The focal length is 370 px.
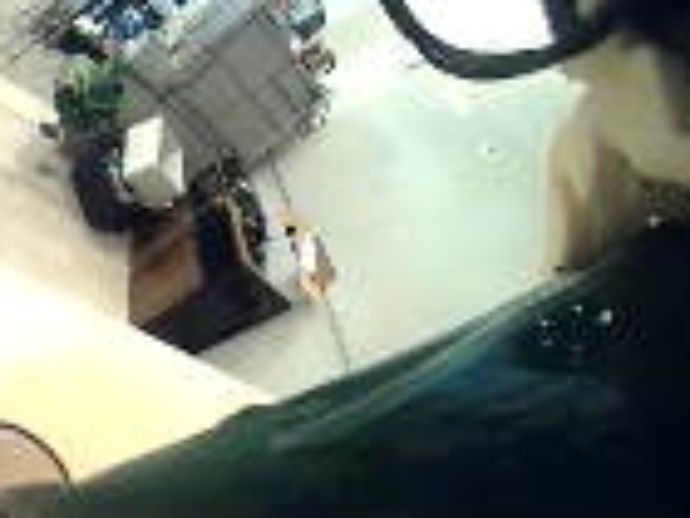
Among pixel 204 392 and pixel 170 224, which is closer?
pixel 204 392

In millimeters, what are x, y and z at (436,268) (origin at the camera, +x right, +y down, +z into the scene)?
(388, 31, 1715)

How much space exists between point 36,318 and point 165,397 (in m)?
0.30

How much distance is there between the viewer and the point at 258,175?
245.0cm

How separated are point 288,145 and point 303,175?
32.4 centimetres

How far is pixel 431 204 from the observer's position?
74.55 inches

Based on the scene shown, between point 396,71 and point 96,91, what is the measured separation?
5.897 feet

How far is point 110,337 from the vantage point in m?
0.55

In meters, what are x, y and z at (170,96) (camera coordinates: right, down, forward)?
(-0.845, -0.948, 1.896)

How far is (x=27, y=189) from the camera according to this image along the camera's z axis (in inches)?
54.06

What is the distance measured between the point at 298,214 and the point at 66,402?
1.82m

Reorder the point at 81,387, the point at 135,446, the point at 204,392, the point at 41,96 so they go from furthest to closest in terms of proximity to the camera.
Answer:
the point at 41,96 > the point at 204,392 > the point at 135,446 > the point at 81,387

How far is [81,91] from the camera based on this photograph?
4.650 ft

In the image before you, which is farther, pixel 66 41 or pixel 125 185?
pixel 66 41

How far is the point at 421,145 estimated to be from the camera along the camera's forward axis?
6.879 feet

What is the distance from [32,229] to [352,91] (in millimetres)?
2093

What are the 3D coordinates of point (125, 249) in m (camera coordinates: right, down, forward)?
(-1.221, -0.114, 1.918)

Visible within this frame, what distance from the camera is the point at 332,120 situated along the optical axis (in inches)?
96.34

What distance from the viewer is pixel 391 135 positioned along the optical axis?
2206 millimetres

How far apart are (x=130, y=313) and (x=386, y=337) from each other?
1230mm

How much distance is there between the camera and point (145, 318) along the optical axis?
1.58 m

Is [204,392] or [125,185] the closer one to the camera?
[204,392]

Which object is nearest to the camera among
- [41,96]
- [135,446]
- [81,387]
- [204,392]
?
[81,387]
